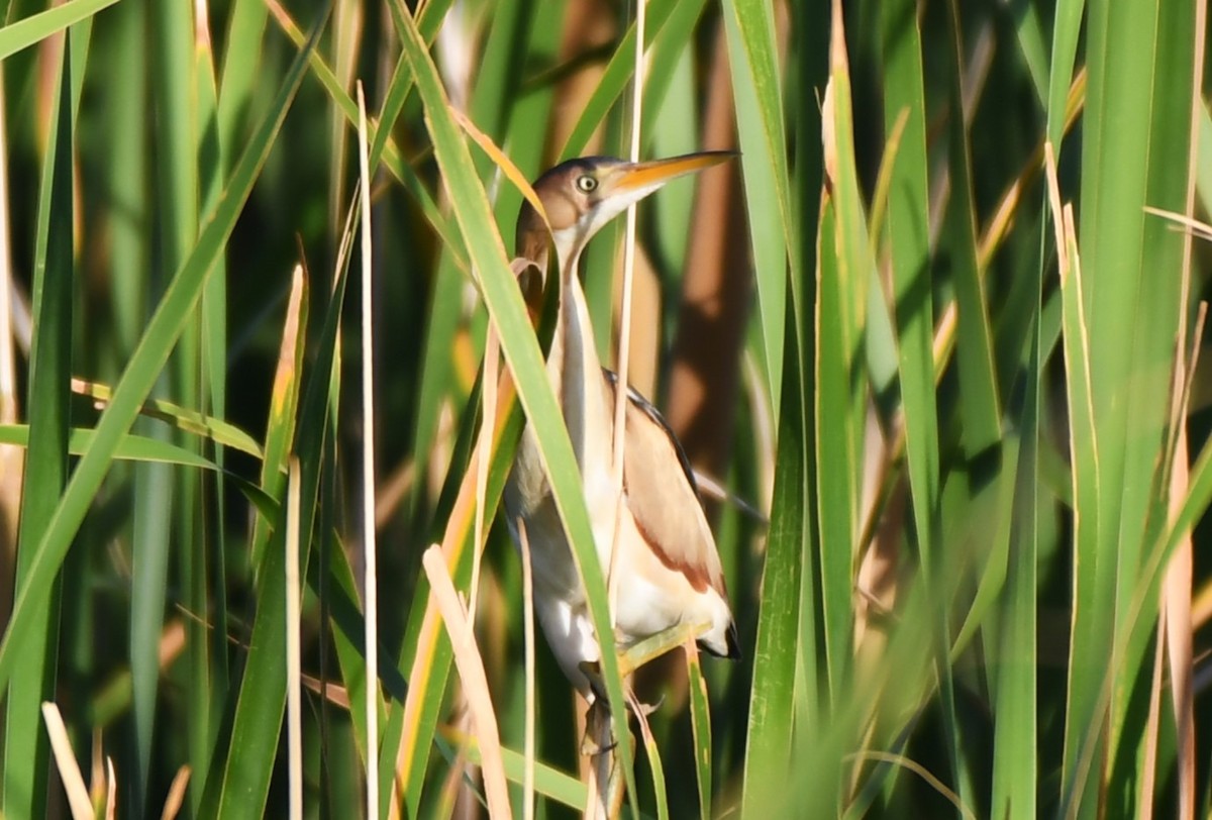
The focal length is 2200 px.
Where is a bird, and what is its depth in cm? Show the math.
Location: (649, 447)
Edge pixels: (577, 162), (592, 704)
Apparent span = √((592 - 577)² + (704 - 162)²) = 542 px
True span ≈ 20.5 cm
Depth = focal length · true span / apparent span = 2200 · 20.5 / 542 = 83.2 cm
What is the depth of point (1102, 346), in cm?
62.6
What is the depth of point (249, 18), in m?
0.725
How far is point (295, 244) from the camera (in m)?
0.809
